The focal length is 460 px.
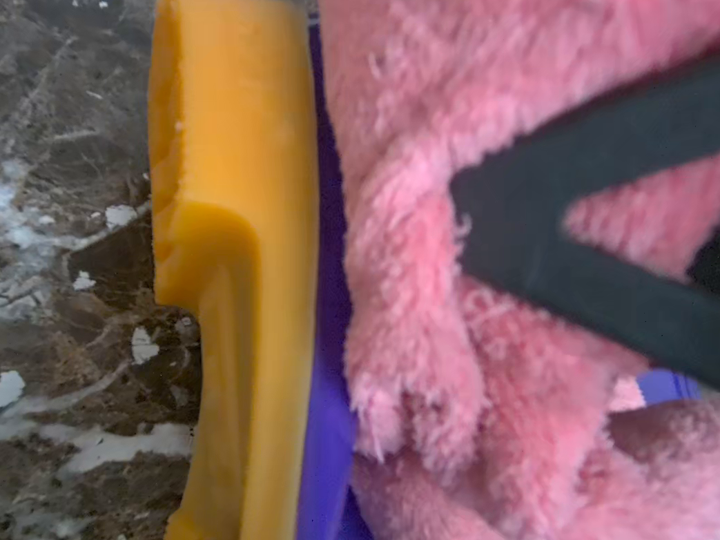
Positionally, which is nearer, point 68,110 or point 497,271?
point 497,271

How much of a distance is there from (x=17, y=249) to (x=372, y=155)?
107 millimetres

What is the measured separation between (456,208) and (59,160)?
12.1 cm

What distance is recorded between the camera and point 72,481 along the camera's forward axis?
109mm

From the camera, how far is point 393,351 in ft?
0.22

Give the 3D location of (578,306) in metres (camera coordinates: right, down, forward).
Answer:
(0.028, 0.005, 0.070)

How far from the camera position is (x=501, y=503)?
2.90 inches

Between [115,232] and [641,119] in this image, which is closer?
[641,119]

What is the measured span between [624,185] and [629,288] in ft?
0.04

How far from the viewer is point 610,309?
0.229 ft

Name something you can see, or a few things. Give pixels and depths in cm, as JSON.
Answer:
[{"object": "orange sole", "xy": [237, 248], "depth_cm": 8.3}]

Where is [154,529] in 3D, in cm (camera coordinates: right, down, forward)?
(-5.8, 7.0, 11.9)

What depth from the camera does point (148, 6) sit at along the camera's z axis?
0.520 feet

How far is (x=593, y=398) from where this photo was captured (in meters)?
0.08

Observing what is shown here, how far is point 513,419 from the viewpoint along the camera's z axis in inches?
2.85

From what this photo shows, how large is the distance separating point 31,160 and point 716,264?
15.4cm

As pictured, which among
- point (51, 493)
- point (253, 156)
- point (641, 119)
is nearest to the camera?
point (641, 119)

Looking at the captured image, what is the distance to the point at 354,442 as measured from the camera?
0.07 meters
